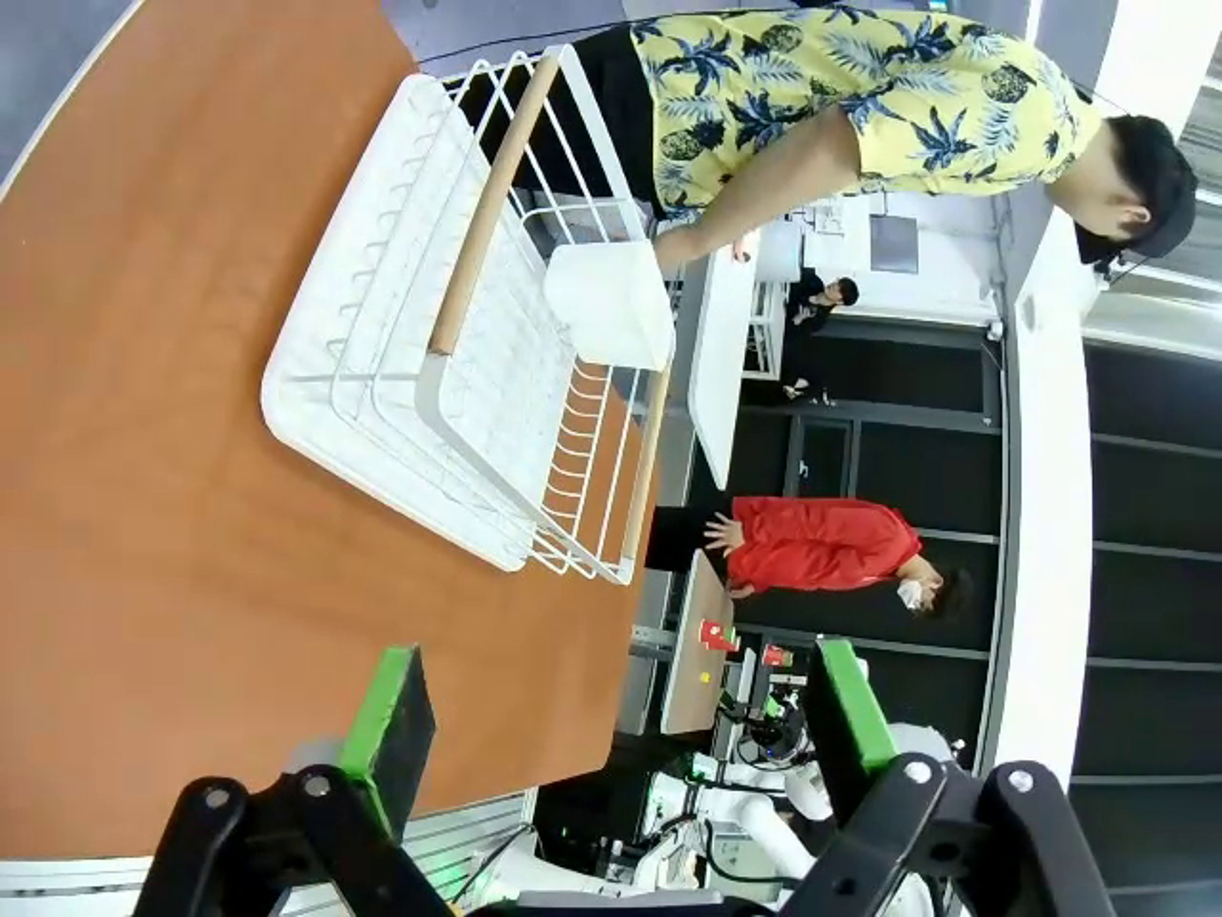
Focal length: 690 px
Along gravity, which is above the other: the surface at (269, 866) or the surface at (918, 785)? surface at (918, 785)
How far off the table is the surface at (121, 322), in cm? 0.0
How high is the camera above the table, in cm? 32.6
